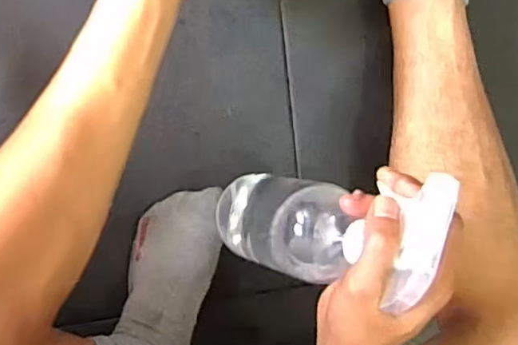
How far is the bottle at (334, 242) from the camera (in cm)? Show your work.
Edge pixels: (215, 218), (453, 218)
Actual size ~ 17.8 cm
Size in pixels = 453 - 215 = 238 px
Focal length ~ 570 px
Depth = focal length * actual size / size in pixels = 570 * 17.8 / 238 = 42.6 cm
